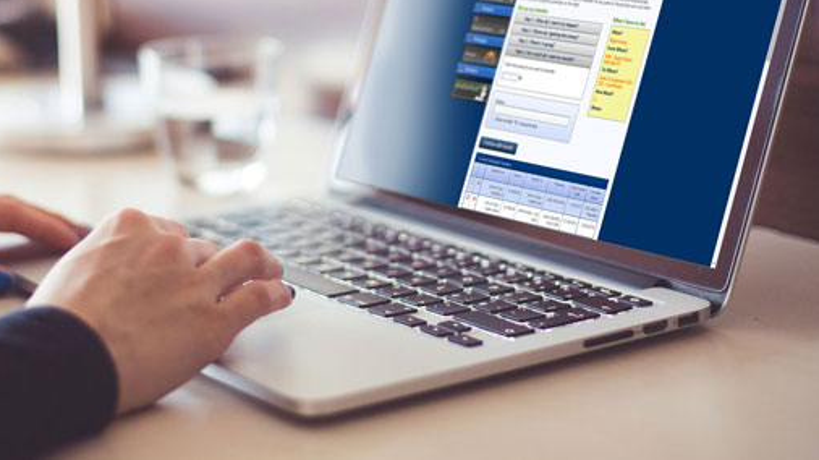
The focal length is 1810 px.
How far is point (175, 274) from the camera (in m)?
0.734
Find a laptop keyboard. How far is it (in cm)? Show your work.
Pixel: (413, 276)
Edges: (196, 221), (646, 305)
Span in the image = sqrt((646 - 196)^2 + (305 - 221)^2) = 458 px
Actual span ≈ 20.0 cm
Depth = focal length * actual span / span in the image = 1810 * 20.0 / 458 = 79.0 cm
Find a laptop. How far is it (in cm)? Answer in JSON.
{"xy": [543, 120], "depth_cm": 83.5}
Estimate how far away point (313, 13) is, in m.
1.259
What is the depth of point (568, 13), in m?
0.840
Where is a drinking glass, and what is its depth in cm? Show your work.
Pixel: (214, 106)
Edges: (198, 36), (232, 193)
Span in the image = sqrt((232 - 198)^2 + (193 - 36)^2) = 161 px
Actual span ≈ 9.1 cm
Depth = focal length * actual span / span in the image = 1810 * 9.1 / 161 = 102.3 cm
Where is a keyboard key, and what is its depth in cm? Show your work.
Pixel: (494, 324)
Edges: (455, 316), (531, 332)
Span in the image = sqrt((531 - 455)^2 + (332 - 316)^2) = 78 px
Actual span ≈ 3.2 cm
Depth = focal length * actual span / span in the image = 1810 * 3.2 / 78 = 74.3 cm
